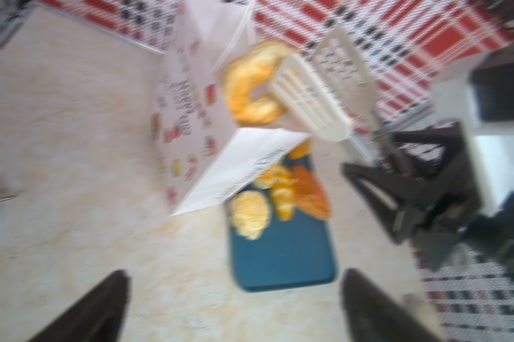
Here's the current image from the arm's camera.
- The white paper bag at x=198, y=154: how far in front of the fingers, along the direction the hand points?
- 19.3 centimeters
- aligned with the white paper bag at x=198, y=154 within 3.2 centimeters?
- no
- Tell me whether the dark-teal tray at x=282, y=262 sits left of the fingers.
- no
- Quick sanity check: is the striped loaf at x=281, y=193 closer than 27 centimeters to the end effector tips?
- no
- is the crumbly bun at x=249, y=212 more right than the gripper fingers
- yes
